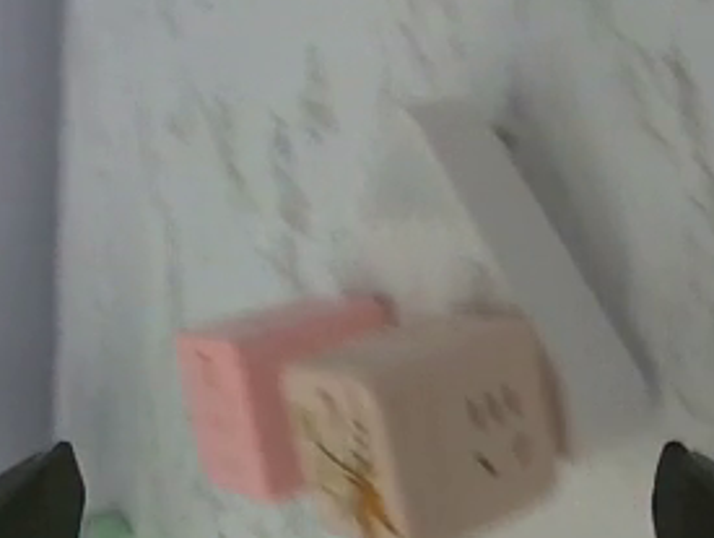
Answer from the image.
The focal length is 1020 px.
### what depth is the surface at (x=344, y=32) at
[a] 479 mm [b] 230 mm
a

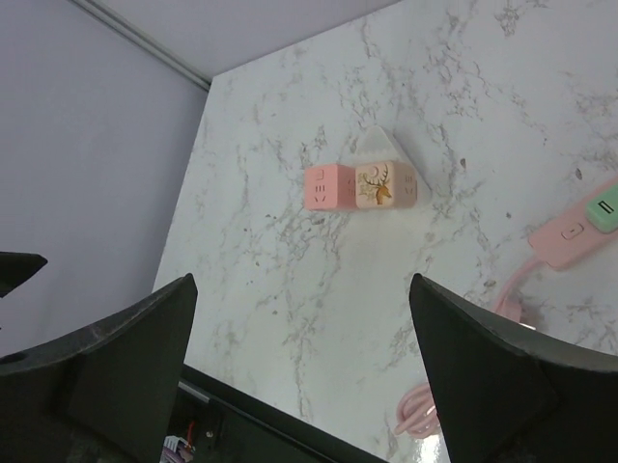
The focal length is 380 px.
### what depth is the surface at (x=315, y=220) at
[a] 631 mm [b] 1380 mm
a

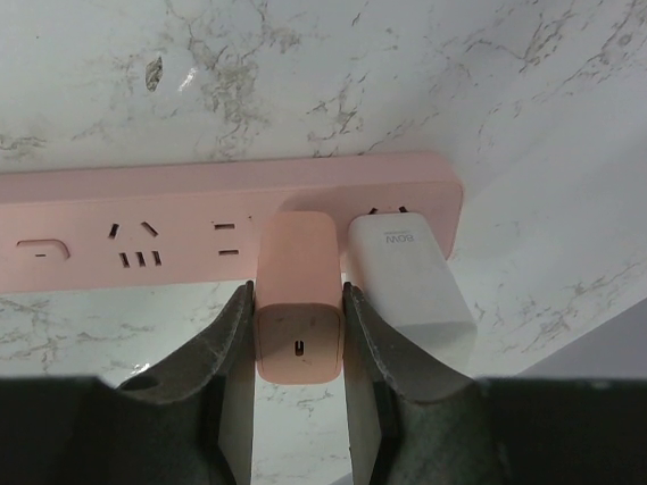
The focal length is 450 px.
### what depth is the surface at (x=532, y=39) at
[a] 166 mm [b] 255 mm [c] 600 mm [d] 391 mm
a

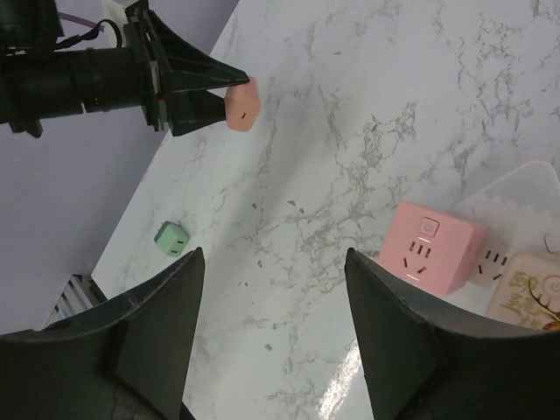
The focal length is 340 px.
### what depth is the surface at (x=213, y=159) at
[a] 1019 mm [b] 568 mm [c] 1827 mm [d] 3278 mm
b

